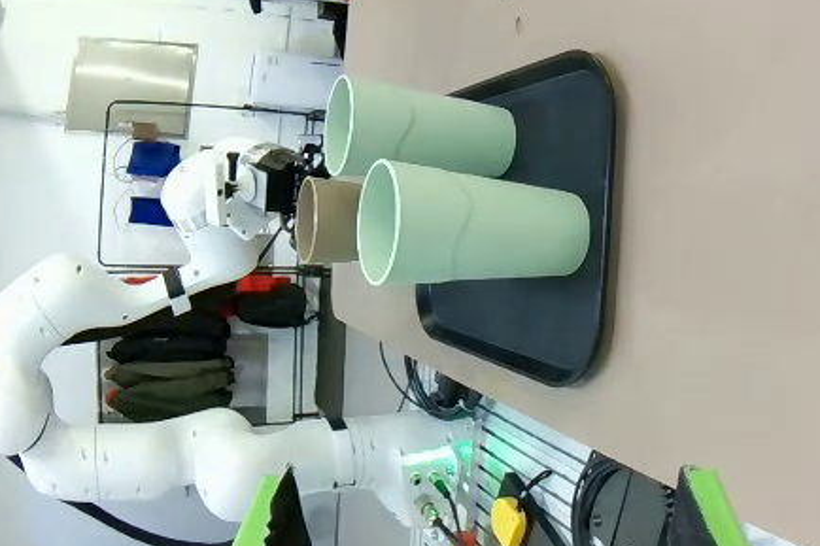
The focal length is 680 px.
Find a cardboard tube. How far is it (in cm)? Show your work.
Position in the image: (327, 203)
Edges: (325, 262), (329, 179)
Size in the image = √((329 - 325)² + (262 - 179)²) = 83 px
Real size ≈ 8.0 cm
Depth = focal length × real size / size in the image = 680 × 8.0 / 83 = 65.5 cm
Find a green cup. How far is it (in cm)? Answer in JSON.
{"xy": [427, 223], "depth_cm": 43.9}
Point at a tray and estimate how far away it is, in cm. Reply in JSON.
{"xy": [537, 327], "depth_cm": 57.5}
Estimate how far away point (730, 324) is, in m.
0.39
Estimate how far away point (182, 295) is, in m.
0.88
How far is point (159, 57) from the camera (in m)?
3.80
